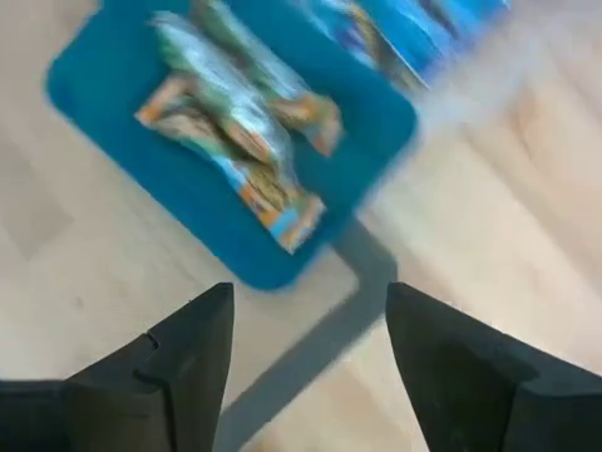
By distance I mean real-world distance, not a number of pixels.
**Point (187, 54) is how far from point (57, 136)?**
approximately 0.126 meters

**In this photo, does point (261, 338) lie less than 0.5 meters from the point the shot was taken from?**
yes

**is point (14, 289) closer than 0.4 meters to the camera**
yes

**Camera distance of point (403, 143)?**
approximately 0.216 meters

**Give the depth of point (6, 340) relative to the camera.**
approximately 0.288 meters

